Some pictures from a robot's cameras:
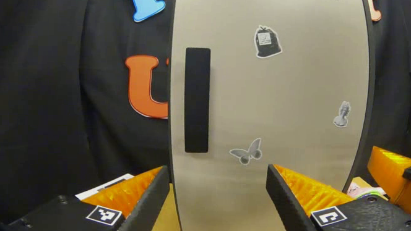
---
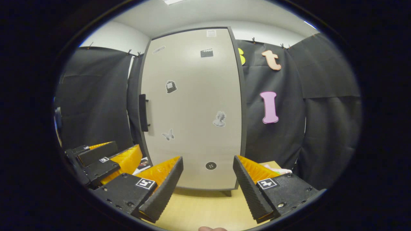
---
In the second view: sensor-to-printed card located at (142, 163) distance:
63.6cm
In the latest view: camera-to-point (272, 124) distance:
81.7cm
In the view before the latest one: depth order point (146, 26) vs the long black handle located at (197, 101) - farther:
Point (146, 26)
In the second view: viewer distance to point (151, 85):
34.6cm
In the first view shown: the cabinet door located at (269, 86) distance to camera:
28.1cm
